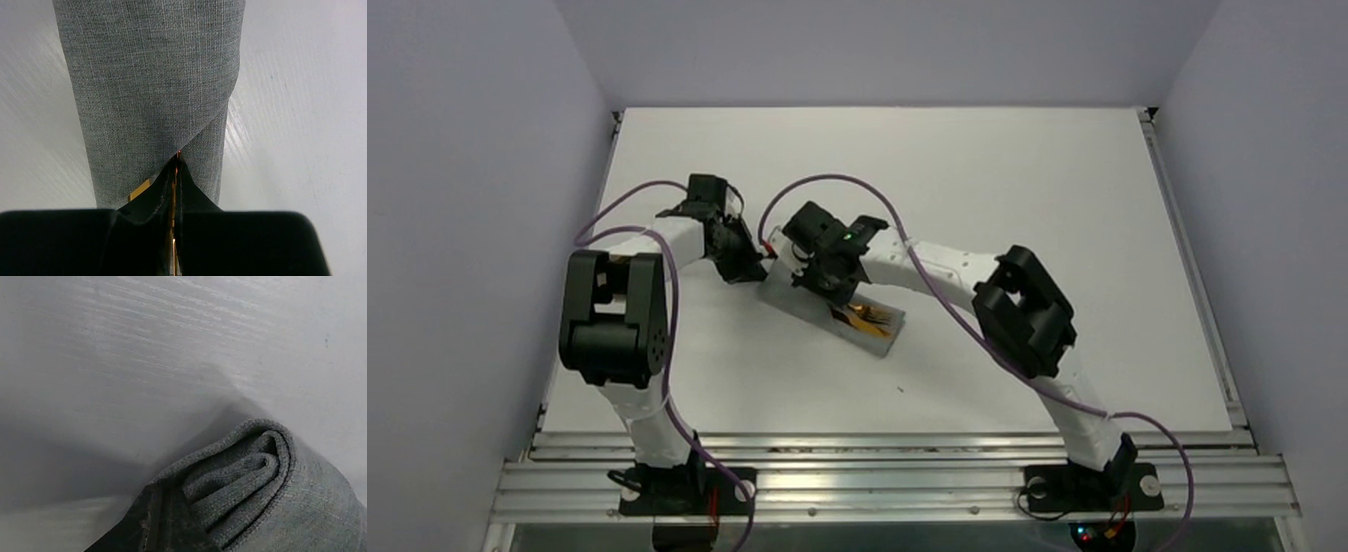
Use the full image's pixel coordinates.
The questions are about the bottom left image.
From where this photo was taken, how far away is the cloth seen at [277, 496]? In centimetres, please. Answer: 14.8 cm
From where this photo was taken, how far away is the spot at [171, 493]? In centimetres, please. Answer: 13.2 cm
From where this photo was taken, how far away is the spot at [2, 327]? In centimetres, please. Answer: 10.8 cm
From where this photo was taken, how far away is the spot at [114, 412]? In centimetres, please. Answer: 13.4 cm
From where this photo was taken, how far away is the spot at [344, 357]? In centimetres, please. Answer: 16.3 cm
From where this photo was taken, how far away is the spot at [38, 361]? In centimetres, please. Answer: 11.6 cm
